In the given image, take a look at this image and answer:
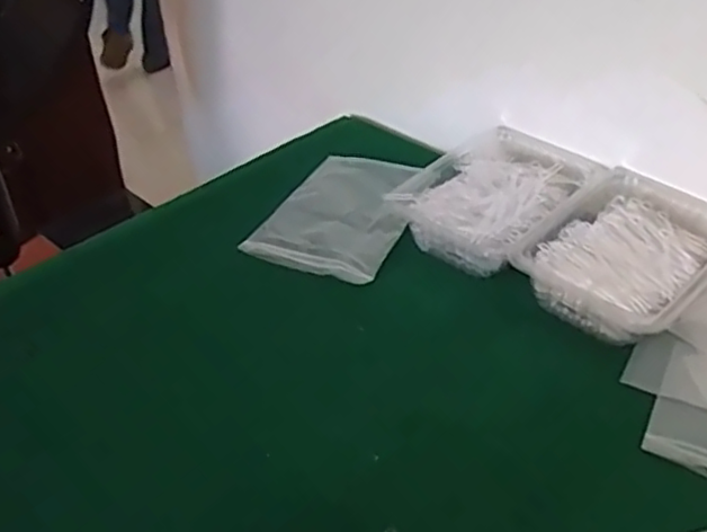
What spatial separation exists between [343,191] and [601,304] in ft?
0.96

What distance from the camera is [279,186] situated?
73.2 cm

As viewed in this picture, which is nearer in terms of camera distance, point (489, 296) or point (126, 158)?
point (489, 296)

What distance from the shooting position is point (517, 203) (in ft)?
2.05

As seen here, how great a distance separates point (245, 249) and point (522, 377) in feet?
0.88

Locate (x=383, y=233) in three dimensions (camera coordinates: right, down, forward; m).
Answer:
(0.027, -0.030, 0.665)

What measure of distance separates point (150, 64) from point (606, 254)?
224.4cm

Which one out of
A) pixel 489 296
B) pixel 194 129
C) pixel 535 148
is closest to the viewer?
pixel 489 296

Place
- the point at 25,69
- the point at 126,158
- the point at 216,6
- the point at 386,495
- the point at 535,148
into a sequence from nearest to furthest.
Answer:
the point at 386,495 < the point at 535,148 < the point at 25,69 < the point at 216,6 < the point at 126,158

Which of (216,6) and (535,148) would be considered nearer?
(535,148)

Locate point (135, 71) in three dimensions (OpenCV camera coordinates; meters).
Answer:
(-0.762, -0.680, 2.527)

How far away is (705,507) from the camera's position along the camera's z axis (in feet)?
1.46

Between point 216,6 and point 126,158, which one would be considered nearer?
point 216,6

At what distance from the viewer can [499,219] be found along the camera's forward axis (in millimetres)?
605

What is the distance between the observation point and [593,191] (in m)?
0.64

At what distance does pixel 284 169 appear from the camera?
2.504ft

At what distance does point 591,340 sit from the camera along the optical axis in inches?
22.16

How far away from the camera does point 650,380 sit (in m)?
0.53

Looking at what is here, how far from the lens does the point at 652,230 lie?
0.59 metres

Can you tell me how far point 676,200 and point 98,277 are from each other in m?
0.49

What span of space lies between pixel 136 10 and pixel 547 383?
228.0 cm

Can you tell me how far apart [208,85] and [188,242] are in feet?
1.62

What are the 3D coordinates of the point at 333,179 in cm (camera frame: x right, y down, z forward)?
(-2.1, -9.0, 75.1)
